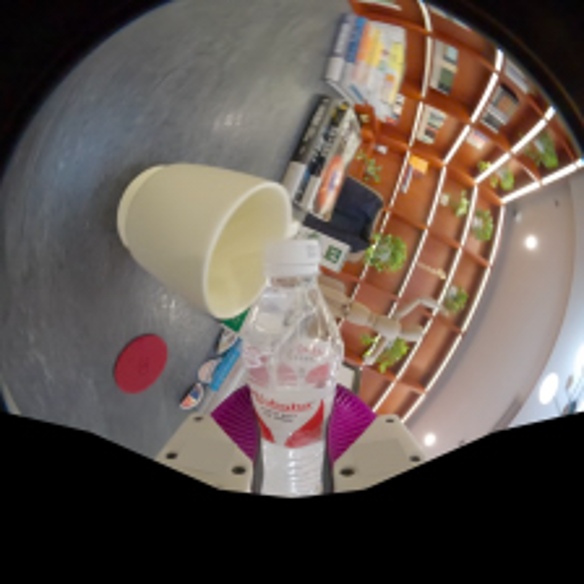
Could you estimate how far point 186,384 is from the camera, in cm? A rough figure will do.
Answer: 34 cm
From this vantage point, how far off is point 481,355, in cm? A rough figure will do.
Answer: 170 cm
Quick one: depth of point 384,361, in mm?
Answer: 2151 mm
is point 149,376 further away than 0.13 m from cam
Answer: Yes
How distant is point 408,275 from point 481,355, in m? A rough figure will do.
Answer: 1.26 m
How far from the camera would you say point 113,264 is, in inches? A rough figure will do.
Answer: 6 in
